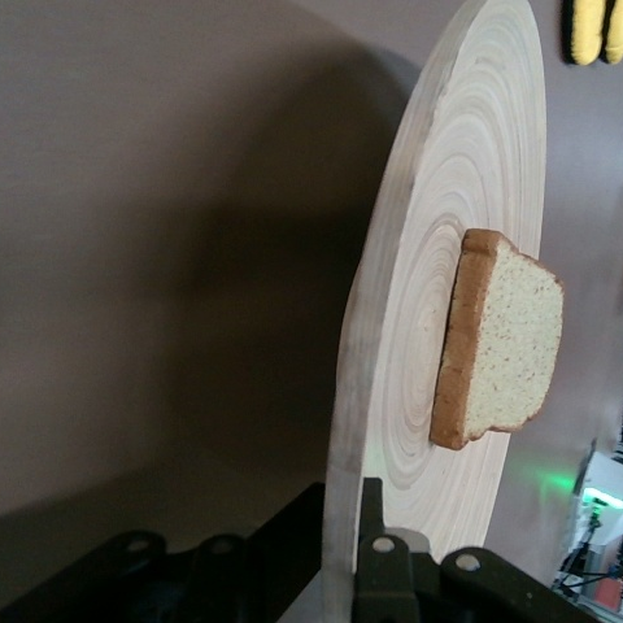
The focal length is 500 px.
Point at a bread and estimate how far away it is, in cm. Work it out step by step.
Position in the image: (506, 299)
Endpoints: (486, 430), (517, 250)
Apparent size = √((517 - 486)² + (430 - 250)²) = 183 px
True size ≈ 8.6 cm
Depth = focal length · true size / apparent size = 500 · 8.6 / 183 = 23.5 cm
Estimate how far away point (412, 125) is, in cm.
12.5
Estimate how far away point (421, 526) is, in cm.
22.6
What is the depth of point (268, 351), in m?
0.202
